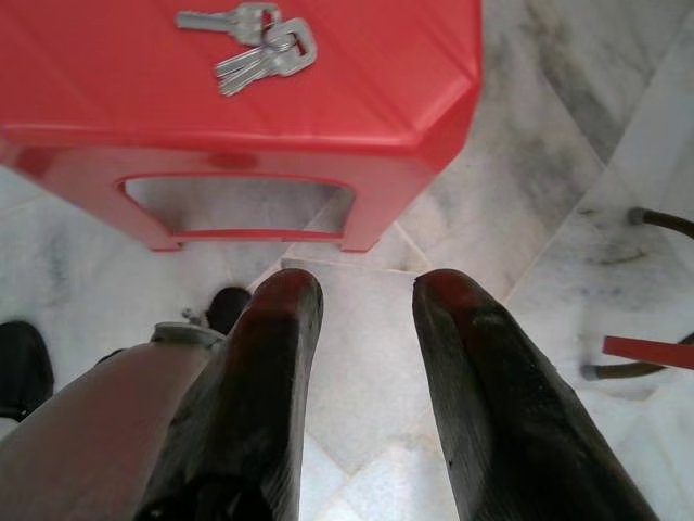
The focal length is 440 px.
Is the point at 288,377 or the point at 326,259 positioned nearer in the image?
the point at 288,377

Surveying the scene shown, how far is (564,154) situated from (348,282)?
409mm

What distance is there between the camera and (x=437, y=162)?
0.227 m

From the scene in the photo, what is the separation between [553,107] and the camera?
701mm

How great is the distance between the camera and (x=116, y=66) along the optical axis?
0.200 metres

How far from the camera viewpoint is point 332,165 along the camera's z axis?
0.232m

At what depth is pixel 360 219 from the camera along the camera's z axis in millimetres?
392

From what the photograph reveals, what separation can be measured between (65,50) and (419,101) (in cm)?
16.6

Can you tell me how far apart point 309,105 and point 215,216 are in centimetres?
44.3

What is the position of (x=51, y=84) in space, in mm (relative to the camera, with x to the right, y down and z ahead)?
(-132, -76, 196)

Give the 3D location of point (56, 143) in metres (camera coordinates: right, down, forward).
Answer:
(-0.132, -0.050, 0.200)

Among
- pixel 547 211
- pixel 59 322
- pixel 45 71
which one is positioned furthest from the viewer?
pixel 547 211

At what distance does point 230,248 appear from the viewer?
62.4 cm

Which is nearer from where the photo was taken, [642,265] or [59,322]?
[59,322]

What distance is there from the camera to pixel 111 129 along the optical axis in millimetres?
199

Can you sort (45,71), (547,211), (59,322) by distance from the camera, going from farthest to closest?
(547,211), (59,322), (45,71)

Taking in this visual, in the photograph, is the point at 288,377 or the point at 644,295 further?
the point at 644,295

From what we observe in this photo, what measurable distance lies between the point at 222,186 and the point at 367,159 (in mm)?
443

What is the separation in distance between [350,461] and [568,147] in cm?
60.3

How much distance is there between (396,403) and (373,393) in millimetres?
39

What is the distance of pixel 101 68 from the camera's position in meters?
0.199

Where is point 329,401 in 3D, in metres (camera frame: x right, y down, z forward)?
(-0.023, 0.220, 0.644)

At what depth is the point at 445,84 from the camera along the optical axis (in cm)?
22.2
